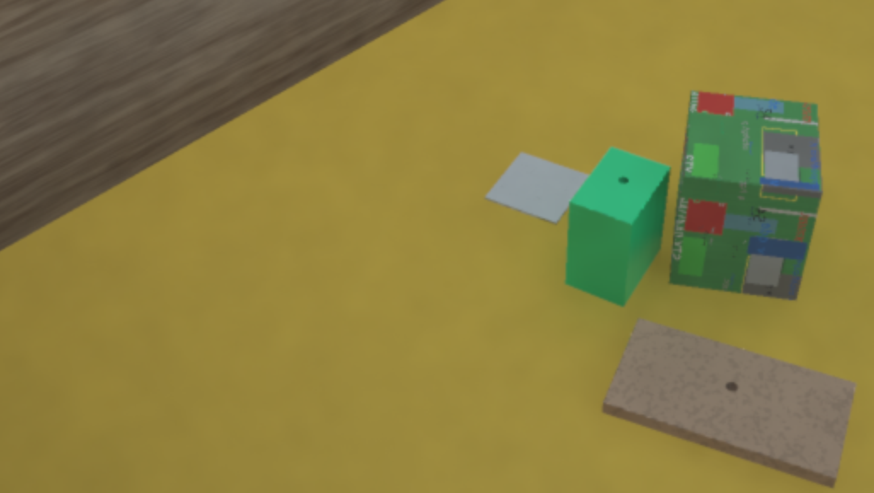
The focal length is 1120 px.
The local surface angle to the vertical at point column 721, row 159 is 90°.
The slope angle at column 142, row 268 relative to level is 0°.
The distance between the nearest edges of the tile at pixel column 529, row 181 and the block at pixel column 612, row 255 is 31 mm.
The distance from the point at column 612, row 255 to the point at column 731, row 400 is 115 mm.
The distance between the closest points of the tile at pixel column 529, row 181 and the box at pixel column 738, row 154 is 66 mm.
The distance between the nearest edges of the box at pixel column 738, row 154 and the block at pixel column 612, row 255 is 8 mm.
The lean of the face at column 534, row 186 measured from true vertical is 90°.
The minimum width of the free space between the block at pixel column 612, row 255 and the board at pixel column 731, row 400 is 19 mm.
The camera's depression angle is 45°.
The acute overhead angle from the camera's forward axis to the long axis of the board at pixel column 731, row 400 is 63°.
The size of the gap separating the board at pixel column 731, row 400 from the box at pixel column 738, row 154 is 44 mm.
